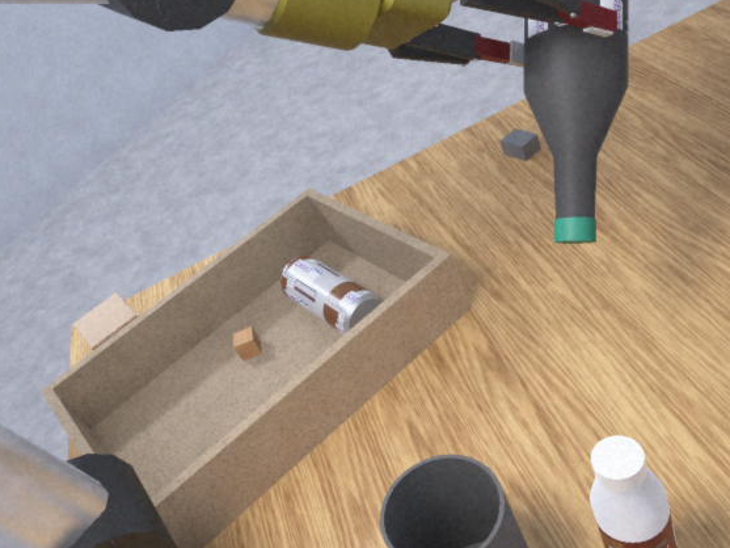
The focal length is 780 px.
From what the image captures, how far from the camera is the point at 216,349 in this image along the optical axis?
0.90 m

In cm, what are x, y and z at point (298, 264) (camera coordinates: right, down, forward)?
(-7.5, -1.1, 86.9)

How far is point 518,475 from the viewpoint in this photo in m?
0.63

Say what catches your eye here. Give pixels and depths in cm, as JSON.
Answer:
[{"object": "block", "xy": [520, 144], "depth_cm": 95.0}, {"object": "can", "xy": [326, 293], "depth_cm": 81.4}, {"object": "bottle", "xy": [578, 91], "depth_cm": 55.4}, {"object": "cube", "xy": [247, 344], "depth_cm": 84.9}]

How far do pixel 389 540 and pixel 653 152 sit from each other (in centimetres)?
58.0

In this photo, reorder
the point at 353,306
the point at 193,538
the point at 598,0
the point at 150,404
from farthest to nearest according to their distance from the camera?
the point at 150,404
the point at 353,306
the point at 193,538
the point at 598,0

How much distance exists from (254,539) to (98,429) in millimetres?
278

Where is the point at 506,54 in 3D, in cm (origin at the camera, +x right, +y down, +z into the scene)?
(11.0, -17.1, 60.7)

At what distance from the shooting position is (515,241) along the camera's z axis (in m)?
0.85

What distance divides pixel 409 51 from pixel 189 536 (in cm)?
44.9

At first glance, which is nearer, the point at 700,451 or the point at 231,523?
the point at 700,451

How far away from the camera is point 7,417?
2194 mm

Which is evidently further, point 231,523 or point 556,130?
point 231,523

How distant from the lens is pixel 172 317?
2.898 feet

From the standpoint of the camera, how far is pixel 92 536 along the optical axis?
473mm

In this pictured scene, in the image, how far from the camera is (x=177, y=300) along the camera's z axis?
88.0 centimetres

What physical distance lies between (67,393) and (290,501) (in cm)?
30.0

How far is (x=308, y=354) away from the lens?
2.729 feet
